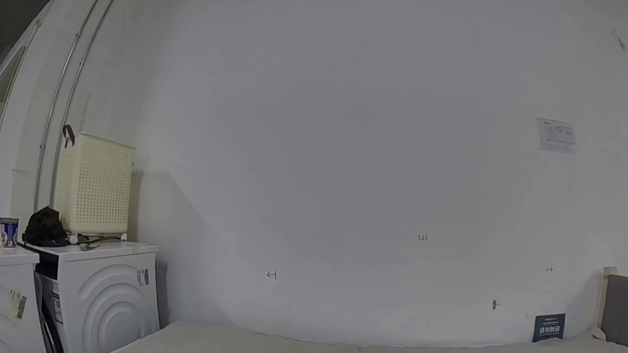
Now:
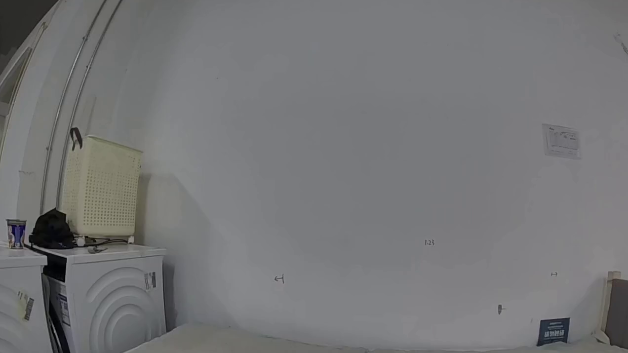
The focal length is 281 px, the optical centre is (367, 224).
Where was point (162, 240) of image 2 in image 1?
[154, 236]
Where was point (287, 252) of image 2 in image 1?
[279, 248]
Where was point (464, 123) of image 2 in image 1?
[458, 117]
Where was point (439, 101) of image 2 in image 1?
[433, 95]
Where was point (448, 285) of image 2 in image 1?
[441, 281]
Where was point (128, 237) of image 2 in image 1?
[120, 234]
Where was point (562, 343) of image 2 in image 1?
[557, 339]
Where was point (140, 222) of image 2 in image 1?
[133, 219]
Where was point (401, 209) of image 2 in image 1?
[394, 204]
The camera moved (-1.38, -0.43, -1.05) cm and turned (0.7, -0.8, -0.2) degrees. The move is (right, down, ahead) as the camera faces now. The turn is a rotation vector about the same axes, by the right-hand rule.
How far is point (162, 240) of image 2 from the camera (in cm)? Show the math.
Match in image 1: (154, 236)
Lens distortion: too large to triangulate
Estimated depth ~ 126.4 cm
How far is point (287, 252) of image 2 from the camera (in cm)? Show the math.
Match in image 1: (279, 248)
Lens distortion: small
With the camera's turn undone = (279, 248) rotated by (-0.7, 0.8, 0.2) degrees = (283, 251)
Parallax in x = 283 - 287 = -4 px, too small to triangulate
Estimated depth ~ 120.5 cm
